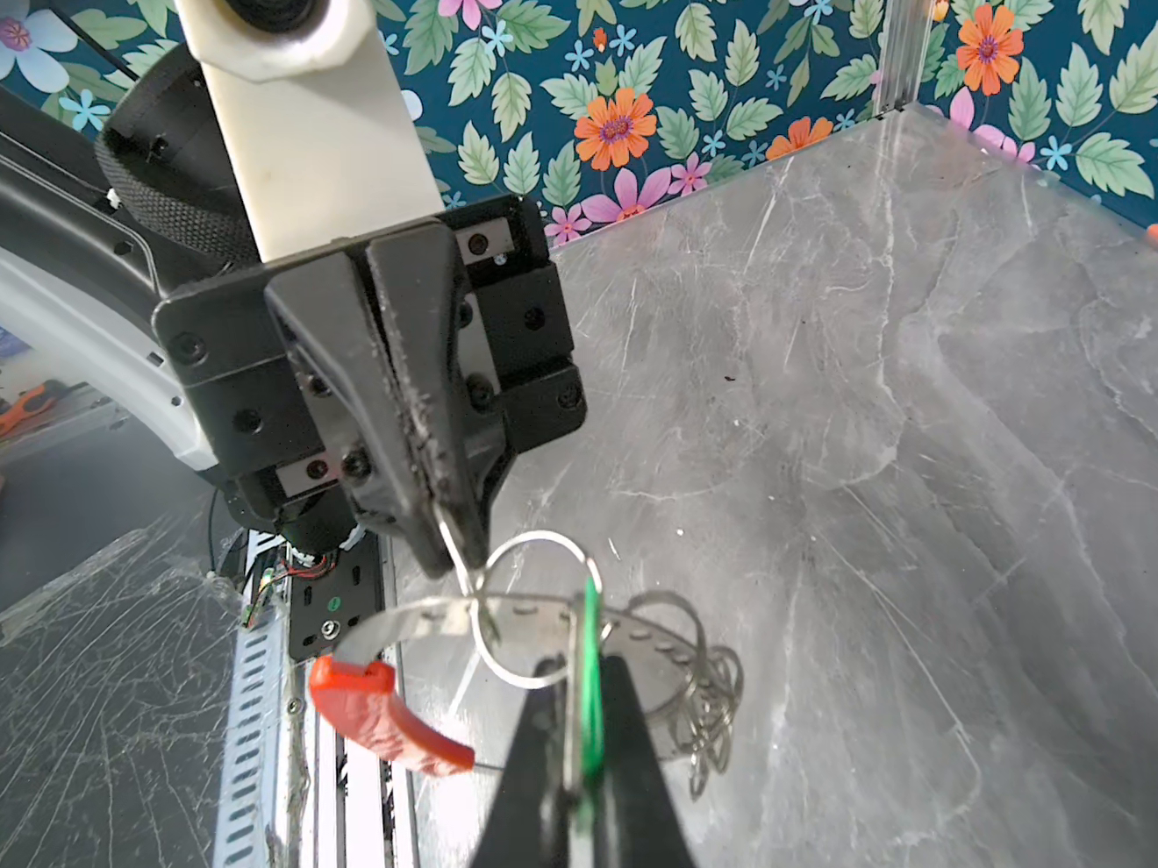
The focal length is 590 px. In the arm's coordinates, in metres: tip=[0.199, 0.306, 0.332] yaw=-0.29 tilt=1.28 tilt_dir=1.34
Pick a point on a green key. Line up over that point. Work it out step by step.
Green key: at (592, 663)
Where the gripper would land: below the image
Gap right in the image ≈ 0.006 m
Gap up in the image ≈ -0.001 m
Image right, in the arm's axes = (cos(yaw), sin(yaw)) = (cos(-0.29), sin(-0.29)) = (0.958, -0.286)
Image up, in the arm's axes = (-sin(yaw), cos(yaw)) = (0.286, 0.958)
Move = gap right · image right + gap up · image up = 0.006 · (0.958, -0.286) + (-0.001) · (0.286, 0.958) = (0.005, -0.003) m
Goal = tip + move = (0.199, 0.306) + (0.005, -0.003) = (0.204, 0.303) m
Length of the move = √(0.005² + (-0.003)²) = 0.006 m
Lined up already (within 0.02 m)? 0.006 < 0.02, so yes
